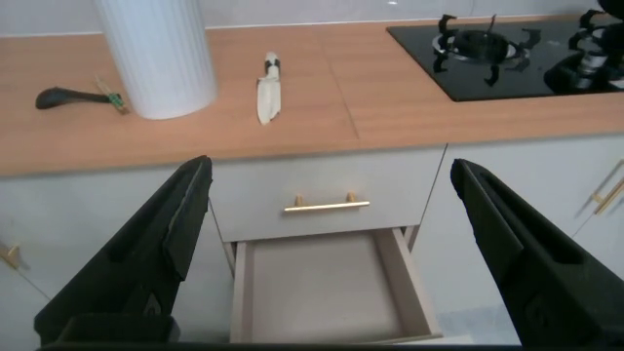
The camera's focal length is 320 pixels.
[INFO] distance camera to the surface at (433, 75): 0.533 meters
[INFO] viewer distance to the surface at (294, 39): 0.685 meters
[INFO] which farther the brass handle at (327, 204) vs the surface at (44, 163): the brass handle at (327, 204)
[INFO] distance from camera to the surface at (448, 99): 0.475 meters
